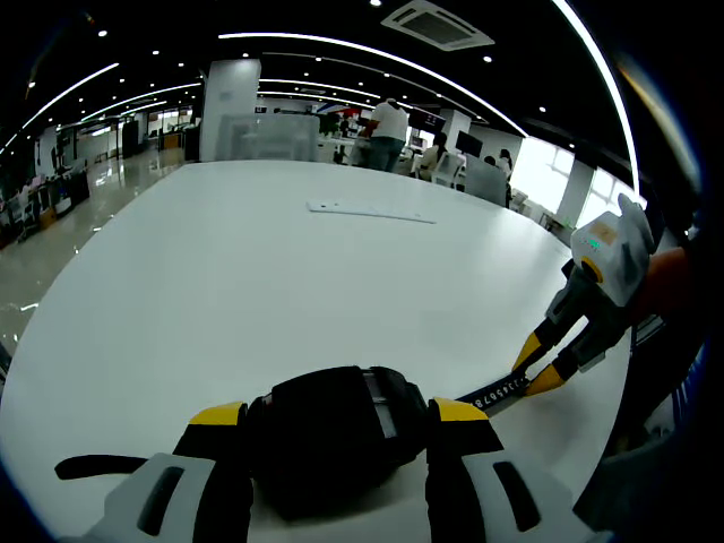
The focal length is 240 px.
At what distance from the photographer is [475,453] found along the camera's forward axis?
0.193 feet

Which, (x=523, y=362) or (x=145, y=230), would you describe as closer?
(x=523, y=362)

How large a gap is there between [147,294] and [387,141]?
2872mm

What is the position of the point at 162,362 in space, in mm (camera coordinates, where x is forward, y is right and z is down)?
(145, -151, 60)

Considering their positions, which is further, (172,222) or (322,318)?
(172,222)

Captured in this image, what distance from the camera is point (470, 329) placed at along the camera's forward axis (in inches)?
9.85

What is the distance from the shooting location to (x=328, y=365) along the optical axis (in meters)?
0.184

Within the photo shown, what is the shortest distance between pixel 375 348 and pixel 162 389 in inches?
7.20

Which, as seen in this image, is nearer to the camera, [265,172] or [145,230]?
[145,230]

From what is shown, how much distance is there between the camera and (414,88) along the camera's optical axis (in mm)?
4396

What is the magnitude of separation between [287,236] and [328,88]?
6.944 meters

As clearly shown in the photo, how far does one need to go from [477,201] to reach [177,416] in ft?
4.347

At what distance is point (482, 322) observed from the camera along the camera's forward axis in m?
0.265

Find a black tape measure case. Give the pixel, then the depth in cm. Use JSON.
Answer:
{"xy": [330, 436], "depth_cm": 6.7}

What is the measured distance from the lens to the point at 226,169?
2.169ft

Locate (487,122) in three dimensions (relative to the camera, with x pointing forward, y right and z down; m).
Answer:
(4.666, 3.901, -4.640)

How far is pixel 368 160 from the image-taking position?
8.662 feet

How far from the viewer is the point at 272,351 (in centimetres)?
18.4
